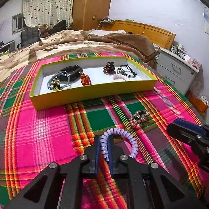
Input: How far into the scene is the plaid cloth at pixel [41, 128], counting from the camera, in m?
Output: 0.128 metres
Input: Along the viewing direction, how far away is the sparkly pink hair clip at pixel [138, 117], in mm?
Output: 161 millimetres
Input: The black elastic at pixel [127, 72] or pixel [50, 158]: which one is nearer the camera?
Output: pixel [50, 158]
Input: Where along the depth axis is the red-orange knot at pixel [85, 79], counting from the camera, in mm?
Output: 209 millimetres
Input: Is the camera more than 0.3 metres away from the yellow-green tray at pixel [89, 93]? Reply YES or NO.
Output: NO
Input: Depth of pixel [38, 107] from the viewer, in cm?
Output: 14.7 centimetres
